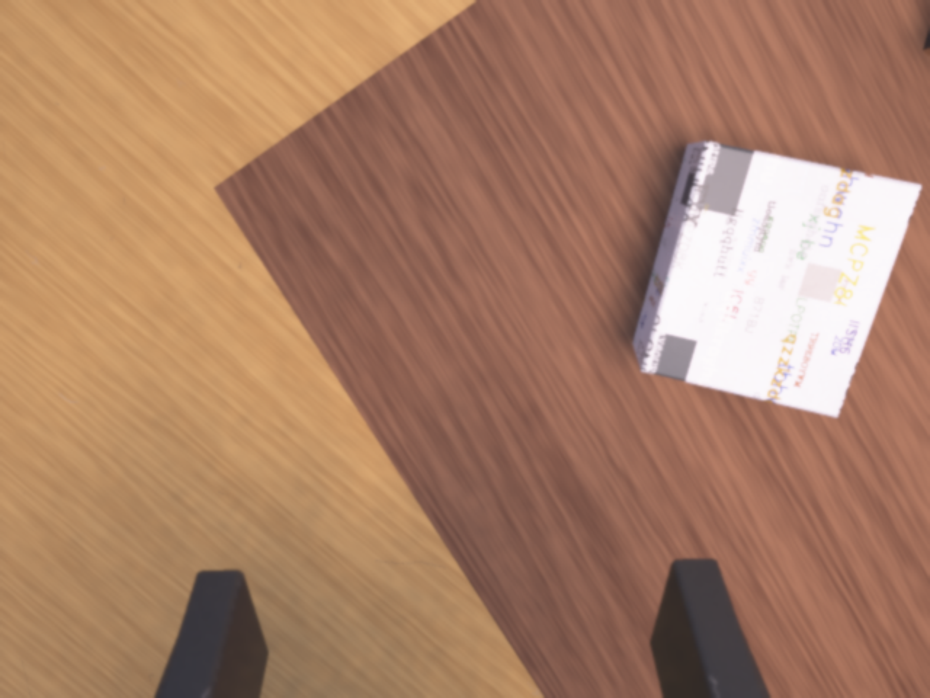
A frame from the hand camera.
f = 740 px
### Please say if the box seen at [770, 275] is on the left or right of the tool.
Right.

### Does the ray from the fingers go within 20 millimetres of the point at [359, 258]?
No.

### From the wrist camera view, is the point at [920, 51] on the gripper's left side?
No.

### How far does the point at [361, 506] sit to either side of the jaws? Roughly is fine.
3 centimetres to the left.

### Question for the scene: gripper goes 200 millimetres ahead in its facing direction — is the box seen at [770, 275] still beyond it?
No.

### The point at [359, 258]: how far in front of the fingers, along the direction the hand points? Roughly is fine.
13 centimetres.

